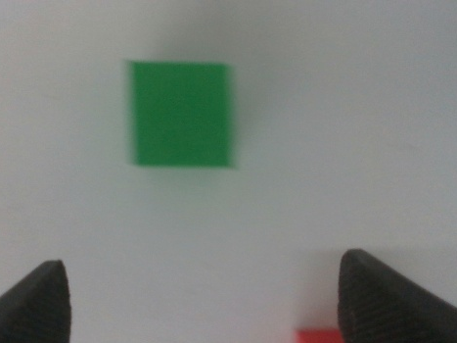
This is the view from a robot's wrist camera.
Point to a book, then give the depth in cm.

Not in the image.

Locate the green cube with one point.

(179,114)

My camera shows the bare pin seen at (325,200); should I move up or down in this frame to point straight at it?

No bare pin in this image.

